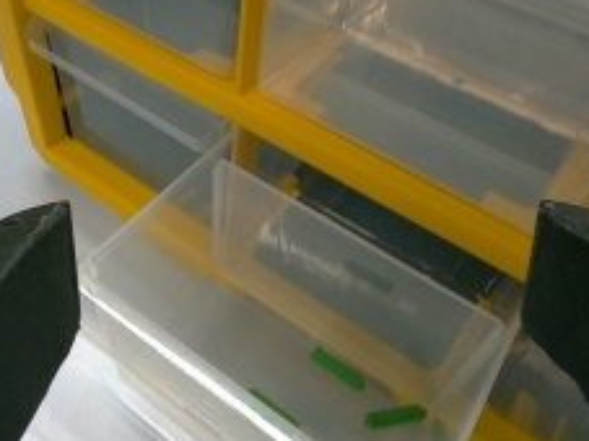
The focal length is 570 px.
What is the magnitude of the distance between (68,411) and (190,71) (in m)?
0.15

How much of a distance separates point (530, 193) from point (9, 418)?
0.14m

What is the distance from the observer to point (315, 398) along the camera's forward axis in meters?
0.26

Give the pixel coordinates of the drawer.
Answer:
(289, 338)

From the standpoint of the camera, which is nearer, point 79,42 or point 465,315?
point 465,315

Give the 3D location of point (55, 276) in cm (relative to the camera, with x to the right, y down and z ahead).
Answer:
(-3.7, 0.9, 8.5)

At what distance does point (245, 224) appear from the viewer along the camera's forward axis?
0.742 feet

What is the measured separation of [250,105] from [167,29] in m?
0.04

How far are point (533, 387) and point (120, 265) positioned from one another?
0.16 metres

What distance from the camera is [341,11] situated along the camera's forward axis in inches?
6.50

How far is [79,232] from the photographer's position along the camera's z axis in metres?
0.30

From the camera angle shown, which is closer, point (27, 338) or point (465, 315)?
point (27, 338)

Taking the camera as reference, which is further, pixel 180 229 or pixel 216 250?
pixel 216 250

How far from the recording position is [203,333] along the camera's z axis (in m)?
0.27

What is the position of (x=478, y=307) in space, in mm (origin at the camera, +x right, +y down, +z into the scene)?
(58, 28, 186)

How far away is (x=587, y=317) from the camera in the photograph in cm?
8.6

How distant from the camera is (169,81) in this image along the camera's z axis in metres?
0.22

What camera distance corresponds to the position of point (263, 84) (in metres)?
0.20
